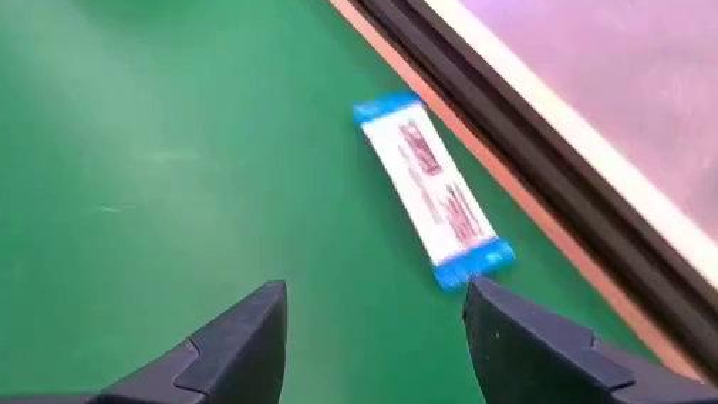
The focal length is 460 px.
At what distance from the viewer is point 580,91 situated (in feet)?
0.776

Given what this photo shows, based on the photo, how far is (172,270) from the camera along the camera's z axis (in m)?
0.213

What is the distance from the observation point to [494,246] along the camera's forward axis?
0.653 feet

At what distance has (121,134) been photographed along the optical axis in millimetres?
241

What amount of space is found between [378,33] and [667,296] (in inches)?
7.11

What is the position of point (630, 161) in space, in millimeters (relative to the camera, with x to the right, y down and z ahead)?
(128, -19, 225)

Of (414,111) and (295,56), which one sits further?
(295,56)

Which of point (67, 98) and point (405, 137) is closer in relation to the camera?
point (405, 137)

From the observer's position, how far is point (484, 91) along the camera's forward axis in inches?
8.69

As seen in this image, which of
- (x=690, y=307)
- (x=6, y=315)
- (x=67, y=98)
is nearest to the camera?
(x=690, y=307)

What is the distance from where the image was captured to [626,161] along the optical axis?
8.49 inches

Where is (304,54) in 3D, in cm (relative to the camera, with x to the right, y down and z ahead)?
(-2.9, -7.9, 25.0)

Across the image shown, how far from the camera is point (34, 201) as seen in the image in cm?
23.0

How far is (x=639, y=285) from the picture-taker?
193 mm

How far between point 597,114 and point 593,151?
32 millimetres

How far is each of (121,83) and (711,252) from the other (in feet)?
0.971

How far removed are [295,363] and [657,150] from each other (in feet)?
0.634

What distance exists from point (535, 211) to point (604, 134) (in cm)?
5.6

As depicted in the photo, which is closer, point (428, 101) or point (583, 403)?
point (583, 403)

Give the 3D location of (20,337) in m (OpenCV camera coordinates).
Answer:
(-0.160, 0.064, 0.206)

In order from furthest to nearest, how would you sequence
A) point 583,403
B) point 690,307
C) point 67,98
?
point 67,98 → point 690,307 → point 583,403

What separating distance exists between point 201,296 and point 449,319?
0.368 ft

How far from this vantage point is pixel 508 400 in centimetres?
8.4
